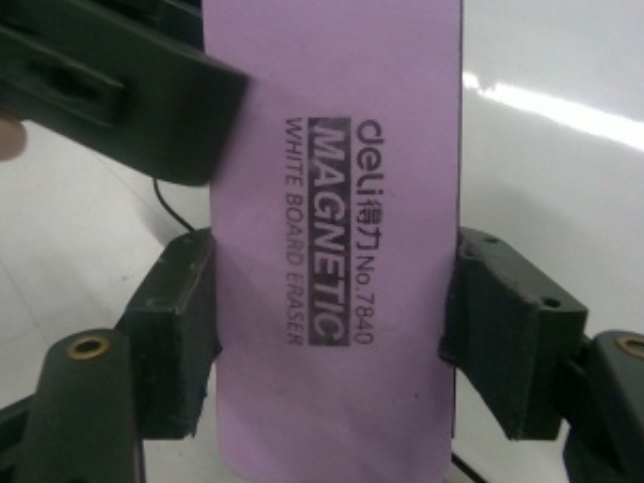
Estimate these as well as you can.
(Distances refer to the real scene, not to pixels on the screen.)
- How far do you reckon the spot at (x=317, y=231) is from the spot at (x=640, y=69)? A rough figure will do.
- 37 cm.
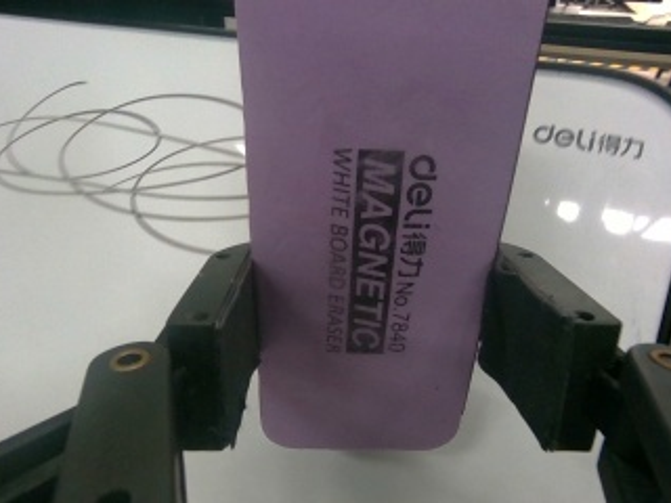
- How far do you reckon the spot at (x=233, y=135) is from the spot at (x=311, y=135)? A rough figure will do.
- 10 cm.
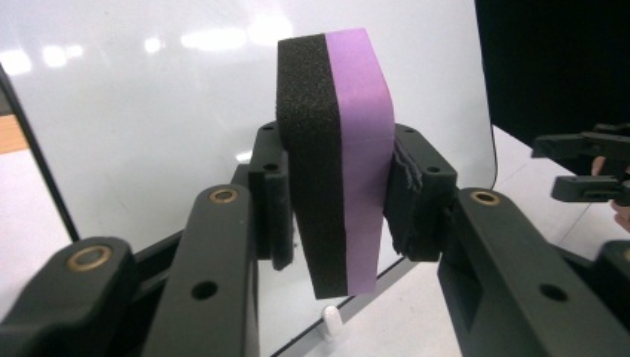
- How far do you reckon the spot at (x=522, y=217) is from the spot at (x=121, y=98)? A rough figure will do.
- 17 cm.
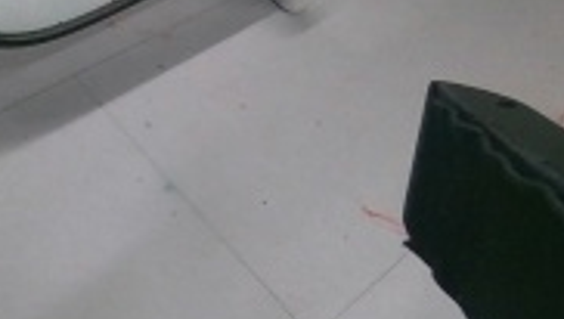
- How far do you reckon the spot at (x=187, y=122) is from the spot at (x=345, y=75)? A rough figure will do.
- 5 cm.
